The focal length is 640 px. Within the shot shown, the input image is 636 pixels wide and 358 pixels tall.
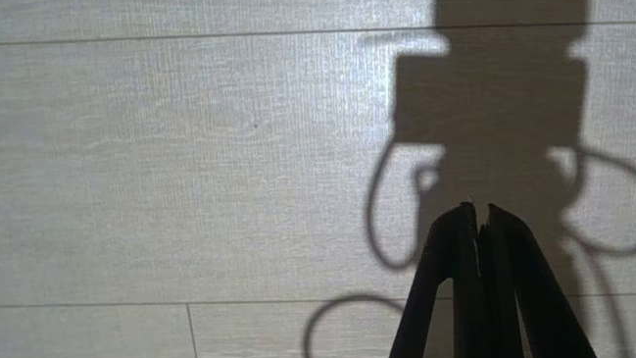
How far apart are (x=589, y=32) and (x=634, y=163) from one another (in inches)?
3.78

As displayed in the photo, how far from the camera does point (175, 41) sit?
1.527ft

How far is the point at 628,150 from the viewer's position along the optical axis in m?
0.424

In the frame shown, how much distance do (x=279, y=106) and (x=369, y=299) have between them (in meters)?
0.157

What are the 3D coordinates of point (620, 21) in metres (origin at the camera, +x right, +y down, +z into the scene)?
(0.200, -0.105, 0.407)

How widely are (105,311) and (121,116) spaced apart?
0.515 feet

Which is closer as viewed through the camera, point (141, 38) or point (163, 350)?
point (141, 38)

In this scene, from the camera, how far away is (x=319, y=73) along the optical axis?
452 mm

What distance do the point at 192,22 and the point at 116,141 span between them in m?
0.104

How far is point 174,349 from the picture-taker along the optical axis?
20.64 inches

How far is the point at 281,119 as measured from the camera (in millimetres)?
465

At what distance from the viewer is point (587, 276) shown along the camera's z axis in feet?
1.472

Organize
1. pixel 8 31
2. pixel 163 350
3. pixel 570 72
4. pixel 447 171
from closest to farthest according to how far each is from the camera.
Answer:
pixel 570 72, pixel 447 171, pixel 8 31, pixel 163 350

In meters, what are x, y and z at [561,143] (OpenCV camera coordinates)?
(0.171, -0.026, 0.432)

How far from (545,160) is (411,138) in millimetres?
96

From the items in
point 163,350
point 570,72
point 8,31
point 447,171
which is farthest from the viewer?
point 163,350

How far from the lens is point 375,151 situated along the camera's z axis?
1.500ft

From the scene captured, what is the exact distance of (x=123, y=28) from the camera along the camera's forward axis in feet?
1.544

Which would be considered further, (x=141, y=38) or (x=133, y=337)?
(x=133, y=337)

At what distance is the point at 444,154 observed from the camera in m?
0.449

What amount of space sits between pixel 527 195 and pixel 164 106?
265 millimetres

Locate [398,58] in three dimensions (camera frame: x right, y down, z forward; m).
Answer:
(0.056, -0.081, 0.440)

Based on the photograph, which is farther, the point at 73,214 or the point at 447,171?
the point at 73,214
